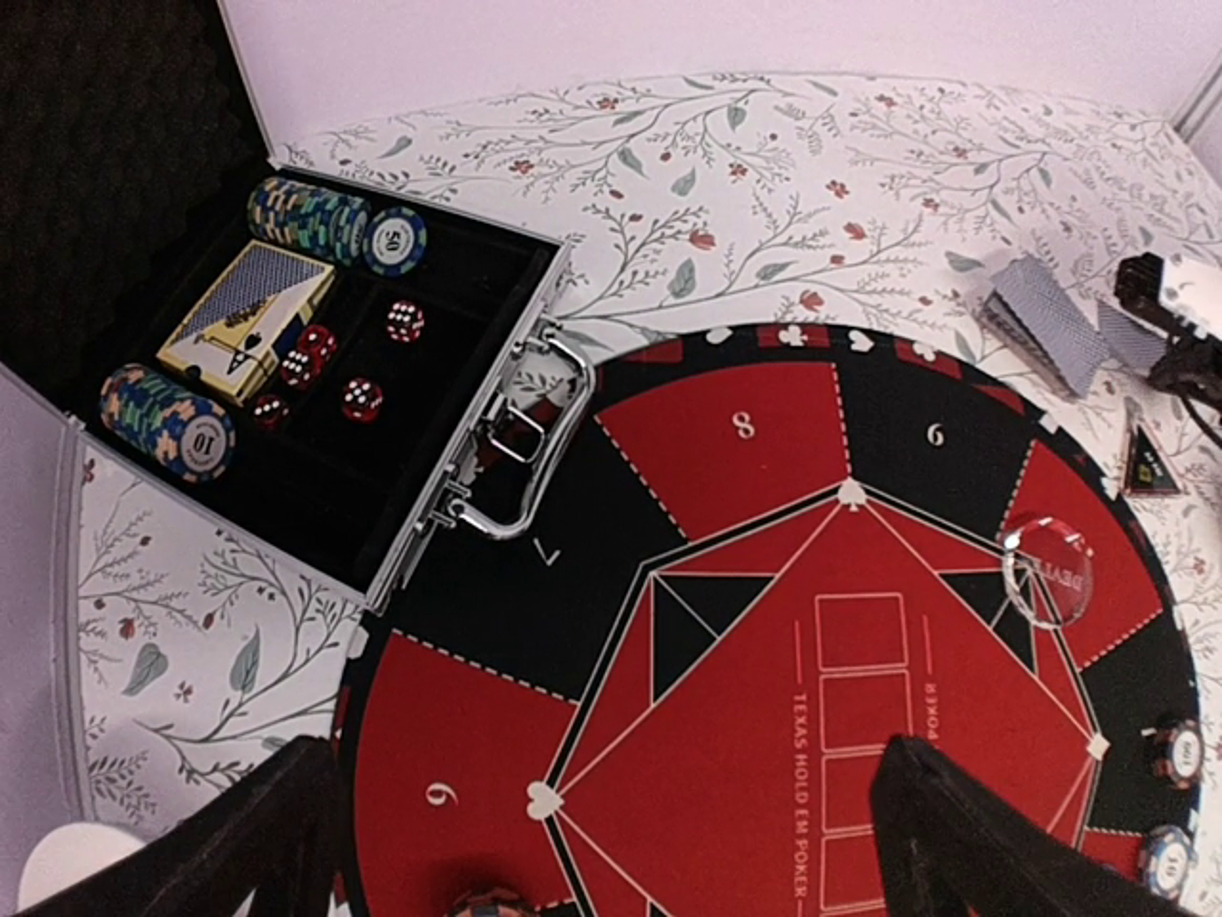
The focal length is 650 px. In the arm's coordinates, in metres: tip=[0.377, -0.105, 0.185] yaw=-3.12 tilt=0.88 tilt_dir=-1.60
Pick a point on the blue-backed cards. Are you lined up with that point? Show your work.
Blue-backed cards: pixel (1047, 318)
Where the gripper would land if lowered straight down: (584, 751)
Gap right in the picture ~ 0.281 m
Gap up in the picture ~ 0.222 m
Picture right, in the arm's axes = (cos(yaw), sin(yaw)) = (cos(-3.12), sin(-3.12)) = (-1.000, -0.022)
Picture up, in the arm's axes = (-sin(yaw), cos(yaw)) = (0.022, -1.000)
Move = gap right * picture right + gap up * picture up = 0.281 * (-1.000, -0.022) + 0.222 * (0.022, -1.000) = (-0.276, -0.228) m
Target = tip + move = (0.377, -0.105) + (-0.276, -0.228) = (0.101, -0.333) m
Length of the move = sqrt((-0.276)**2 + (-0.228)**2) = 0.358 m
Lined up (within 0.02 m)? 0.358 >= 0.02, so no
